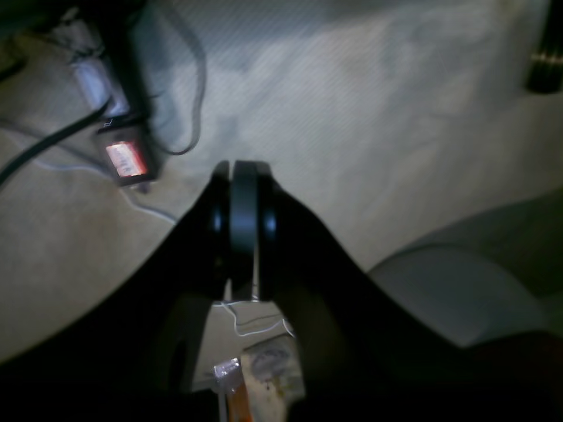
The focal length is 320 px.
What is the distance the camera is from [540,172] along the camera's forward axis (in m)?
0.452

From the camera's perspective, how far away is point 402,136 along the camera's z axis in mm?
378

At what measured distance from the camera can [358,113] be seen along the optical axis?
353 millimetres

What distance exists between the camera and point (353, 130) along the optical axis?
0.364 m

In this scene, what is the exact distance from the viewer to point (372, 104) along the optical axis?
0.350 m
